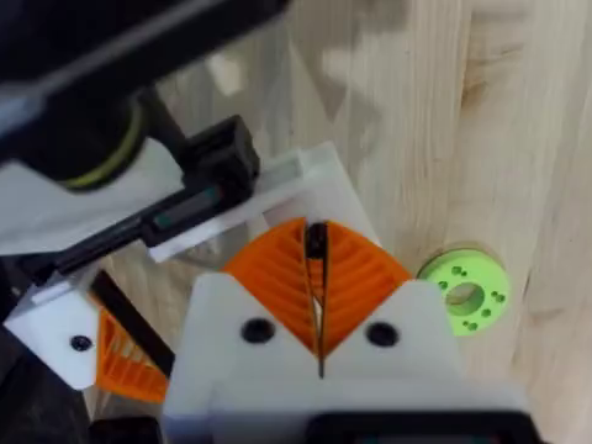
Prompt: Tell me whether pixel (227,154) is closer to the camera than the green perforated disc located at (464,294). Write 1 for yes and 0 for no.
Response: 1

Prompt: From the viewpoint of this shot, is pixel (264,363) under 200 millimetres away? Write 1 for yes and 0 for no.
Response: 1

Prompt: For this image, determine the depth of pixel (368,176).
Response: The depth is 38.5 centimetres.

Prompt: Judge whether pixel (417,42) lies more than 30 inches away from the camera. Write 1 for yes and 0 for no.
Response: 0

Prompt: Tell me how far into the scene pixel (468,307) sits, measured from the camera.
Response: Looks like 43.3 centimetres.

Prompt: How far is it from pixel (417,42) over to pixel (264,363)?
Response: Around 29.3 centimetres.

